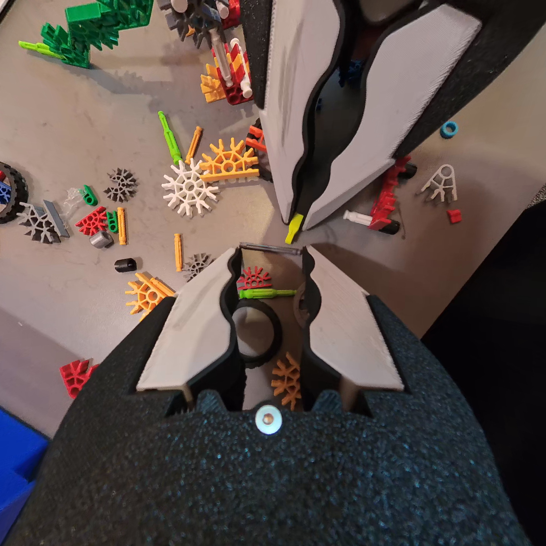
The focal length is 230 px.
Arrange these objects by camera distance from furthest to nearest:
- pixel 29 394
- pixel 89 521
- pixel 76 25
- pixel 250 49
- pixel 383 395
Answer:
1. pixel 29 394
2. pixel 76 25
3. pixel 250 49
4. pixel 383 395
5. pixel 89 521

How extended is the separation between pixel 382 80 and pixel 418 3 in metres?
0.026

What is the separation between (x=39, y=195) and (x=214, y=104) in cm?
13.9

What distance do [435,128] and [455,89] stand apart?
0.45 inches

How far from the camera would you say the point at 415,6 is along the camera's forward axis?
0.079 metres

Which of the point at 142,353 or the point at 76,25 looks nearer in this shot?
the point at 142,353

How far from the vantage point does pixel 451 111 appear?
0.262ft

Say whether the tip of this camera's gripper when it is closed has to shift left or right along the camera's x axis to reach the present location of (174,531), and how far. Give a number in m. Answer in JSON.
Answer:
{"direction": "left", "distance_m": 0.016}

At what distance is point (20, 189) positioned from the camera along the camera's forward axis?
156 mm

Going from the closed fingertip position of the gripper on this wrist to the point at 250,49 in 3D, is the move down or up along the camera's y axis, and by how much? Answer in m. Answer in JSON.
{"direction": "up", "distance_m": 0.071}

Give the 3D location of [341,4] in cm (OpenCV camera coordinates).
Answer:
(2.2, -8.6, 7.3)

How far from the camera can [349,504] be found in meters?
0.040

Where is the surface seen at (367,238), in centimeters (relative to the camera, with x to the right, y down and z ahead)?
(6.3, -2.3, 15.2)

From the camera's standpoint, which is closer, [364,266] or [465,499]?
[465,499]

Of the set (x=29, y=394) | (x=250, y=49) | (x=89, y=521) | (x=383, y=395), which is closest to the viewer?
(x=89, y=521)

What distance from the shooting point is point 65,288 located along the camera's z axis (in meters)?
0.160

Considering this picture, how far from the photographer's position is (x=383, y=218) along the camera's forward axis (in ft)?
0.420

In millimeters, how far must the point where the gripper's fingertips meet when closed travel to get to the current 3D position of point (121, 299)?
110

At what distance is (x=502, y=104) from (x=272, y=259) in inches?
7.06

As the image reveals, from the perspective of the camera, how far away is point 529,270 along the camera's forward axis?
5.10 inches

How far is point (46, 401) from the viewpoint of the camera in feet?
0.520

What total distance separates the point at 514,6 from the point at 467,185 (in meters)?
0.108

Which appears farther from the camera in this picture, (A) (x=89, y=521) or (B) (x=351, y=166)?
(B) (x=351, y=166)

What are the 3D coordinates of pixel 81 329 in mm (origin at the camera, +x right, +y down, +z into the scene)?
(-133, 39, 159)

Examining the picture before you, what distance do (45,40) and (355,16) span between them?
19.1cm

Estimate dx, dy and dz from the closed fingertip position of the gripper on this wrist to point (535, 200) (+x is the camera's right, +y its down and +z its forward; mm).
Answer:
(177, -33, 3)

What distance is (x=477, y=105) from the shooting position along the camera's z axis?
14.9 centimetres
